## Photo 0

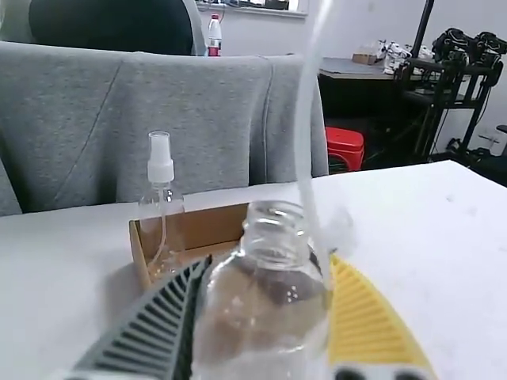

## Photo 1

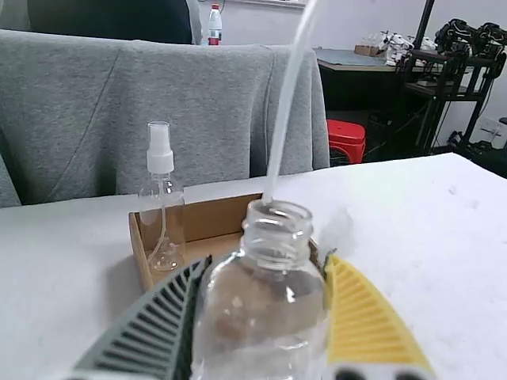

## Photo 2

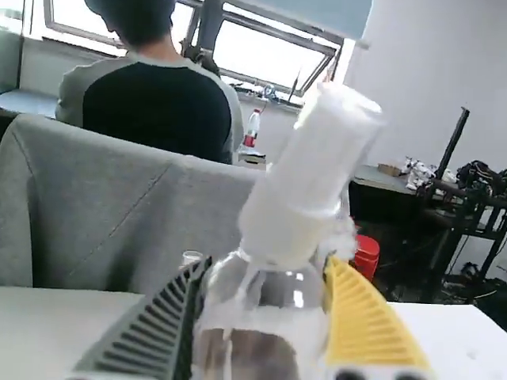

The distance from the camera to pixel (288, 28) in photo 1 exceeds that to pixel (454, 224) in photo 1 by 178 cm.
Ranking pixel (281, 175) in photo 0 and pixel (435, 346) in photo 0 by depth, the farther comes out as pixel (281, 175) in photo 0.
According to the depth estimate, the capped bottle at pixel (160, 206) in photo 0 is 33 cm from the camera.
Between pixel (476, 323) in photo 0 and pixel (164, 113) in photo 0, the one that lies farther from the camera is pixel (164, 113) in photo 0.
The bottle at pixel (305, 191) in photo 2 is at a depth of 9 cm.
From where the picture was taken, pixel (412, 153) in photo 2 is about 249 cm away.
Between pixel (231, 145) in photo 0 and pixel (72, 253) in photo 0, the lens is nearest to pixel (72, 253) in photo 0.
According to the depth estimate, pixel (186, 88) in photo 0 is 46 cm from the camera.
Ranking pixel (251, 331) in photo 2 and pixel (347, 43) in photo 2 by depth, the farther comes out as pixel (347, 43) in photo 2.
